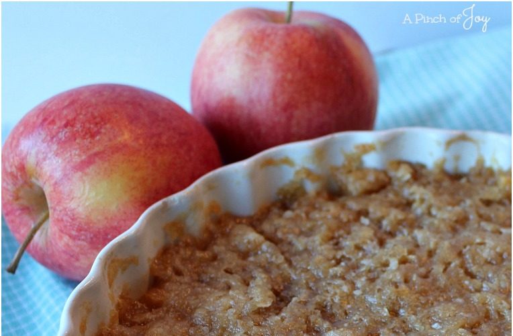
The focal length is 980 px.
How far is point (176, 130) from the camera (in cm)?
36.1
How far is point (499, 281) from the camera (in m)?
0.319
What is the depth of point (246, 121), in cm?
39.1
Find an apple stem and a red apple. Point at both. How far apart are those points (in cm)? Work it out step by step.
Apple stem: pixel (26, 243), depth: about 34.8 cm
Red apple: pixel (281, 80), depth: about 38.4 cm
Difference across the image: about 11.0 cm
Depth difference = 38.4 - 34.8 = 3.6 cm
Straight-line distance = sqrt(difference across the image^2 + depth difference^2) = sqrt(11.0^2 + 3.6^2) = 11.6 cm
